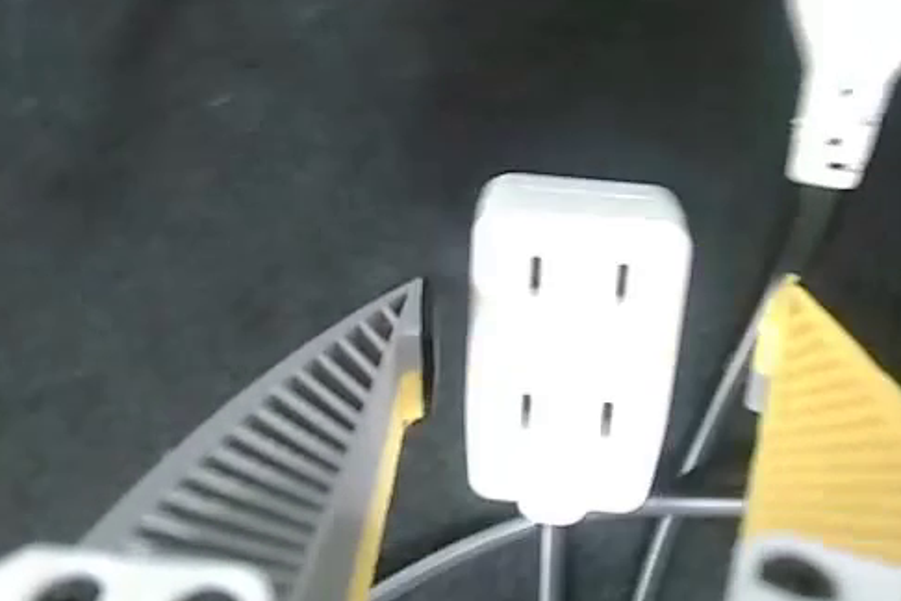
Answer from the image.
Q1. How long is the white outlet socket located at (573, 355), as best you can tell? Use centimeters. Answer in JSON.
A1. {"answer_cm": 5.4}

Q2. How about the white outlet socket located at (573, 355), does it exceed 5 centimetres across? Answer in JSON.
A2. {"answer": false}

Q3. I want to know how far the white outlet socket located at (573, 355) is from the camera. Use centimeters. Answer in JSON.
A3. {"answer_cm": 12.1}

